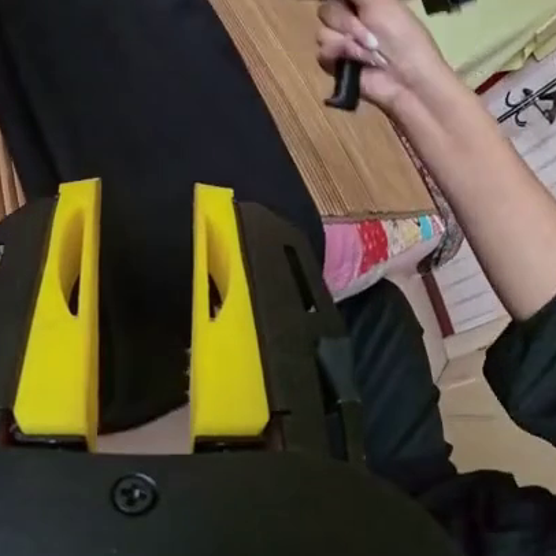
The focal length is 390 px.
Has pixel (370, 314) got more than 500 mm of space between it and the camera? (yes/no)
Yes.

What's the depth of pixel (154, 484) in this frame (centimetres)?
5.3

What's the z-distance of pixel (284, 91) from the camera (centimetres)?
62.3

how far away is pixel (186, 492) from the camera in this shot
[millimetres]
54

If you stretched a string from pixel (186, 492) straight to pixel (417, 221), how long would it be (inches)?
38.2

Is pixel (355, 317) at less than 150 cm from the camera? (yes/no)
Yes.

